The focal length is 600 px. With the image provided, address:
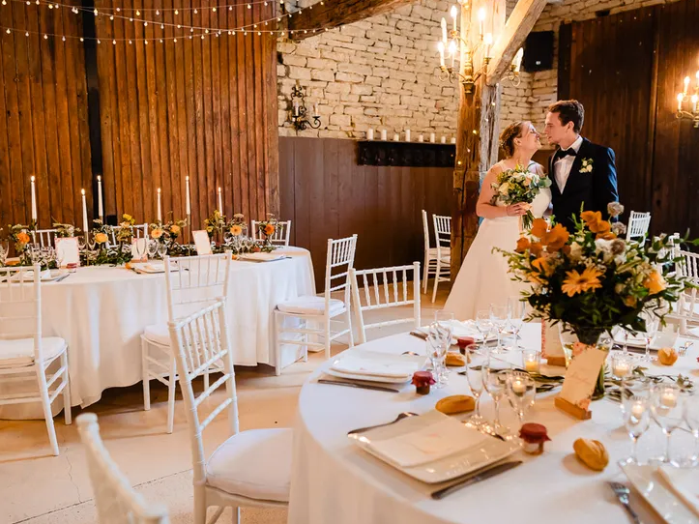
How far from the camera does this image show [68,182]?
5583 mm

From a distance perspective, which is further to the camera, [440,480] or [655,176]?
[655,176]

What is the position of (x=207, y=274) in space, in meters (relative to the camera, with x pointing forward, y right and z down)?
(3.65, -0.87, 0.07)

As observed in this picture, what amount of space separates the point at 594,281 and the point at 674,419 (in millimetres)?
386

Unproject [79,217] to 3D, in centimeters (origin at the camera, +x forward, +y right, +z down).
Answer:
(568, -259, -43)

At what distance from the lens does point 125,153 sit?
5889 millimetres

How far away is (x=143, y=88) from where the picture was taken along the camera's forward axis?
5.93 meters

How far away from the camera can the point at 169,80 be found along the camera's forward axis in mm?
6073

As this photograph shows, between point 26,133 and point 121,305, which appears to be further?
point 26,133

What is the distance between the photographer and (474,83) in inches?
183

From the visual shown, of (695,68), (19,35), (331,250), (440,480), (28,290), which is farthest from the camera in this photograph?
(695,68)

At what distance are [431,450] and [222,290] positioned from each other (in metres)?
2.69

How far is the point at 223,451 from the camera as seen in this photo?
191 cm

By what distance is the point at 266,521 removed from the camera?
2432 millimetres

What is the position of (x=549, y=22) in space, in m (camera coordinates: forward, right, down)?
(8.76, 2.86, -3.43)

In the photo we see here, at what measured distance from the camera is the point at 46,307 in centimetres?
334

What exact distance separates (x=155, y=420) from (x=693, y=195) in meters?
6.75

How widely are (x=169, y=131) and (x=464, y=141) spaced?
3.09 metres

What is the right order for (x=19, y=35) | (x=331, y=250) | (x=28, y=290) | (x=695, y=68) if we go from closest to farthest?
(x=28, y=290) → (x=331, y=250) → (x=19, y=35) → (x=695, y=68)

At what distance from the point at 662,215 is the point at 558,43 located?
2829mm

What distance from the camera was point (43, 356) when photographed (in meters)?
3.05

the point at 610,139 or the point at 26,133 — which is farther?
the point at 610,139

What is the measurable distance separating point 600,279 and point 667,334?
0.58m
